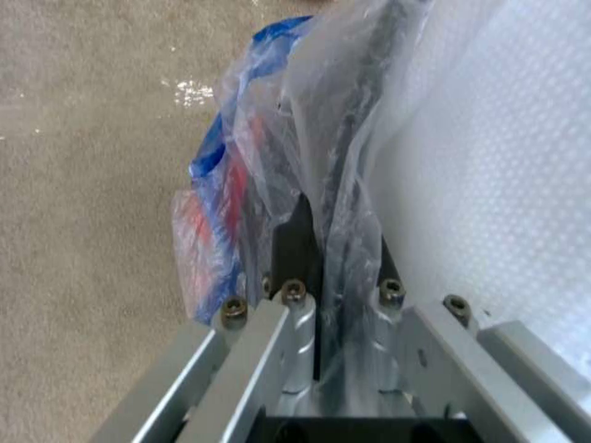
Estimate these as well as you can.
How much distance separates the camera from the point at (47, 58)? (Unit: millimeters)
366

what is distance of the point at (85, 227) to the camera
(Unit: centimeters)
37.6

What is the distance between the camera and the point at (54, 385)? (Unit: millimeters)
358

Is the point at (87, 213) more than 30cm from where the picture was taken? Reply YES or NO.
YES

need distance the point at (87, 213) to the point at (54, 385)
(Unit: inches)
6.2

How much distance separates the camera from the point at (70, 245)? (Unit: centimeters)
36.9

